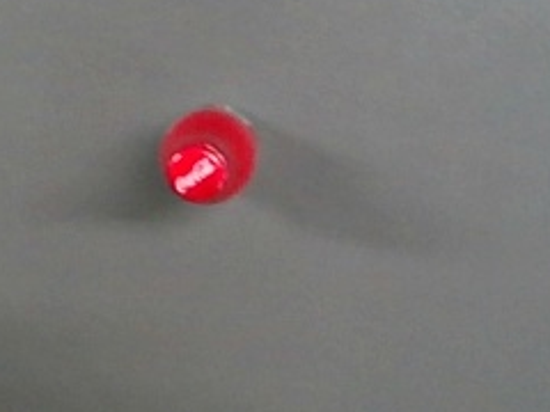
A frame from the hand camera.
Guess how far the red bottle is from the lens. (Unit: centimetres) Maybe 45.8 centimeters.
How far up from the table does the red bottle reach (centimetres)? Its top is 13.2 centimeters up.
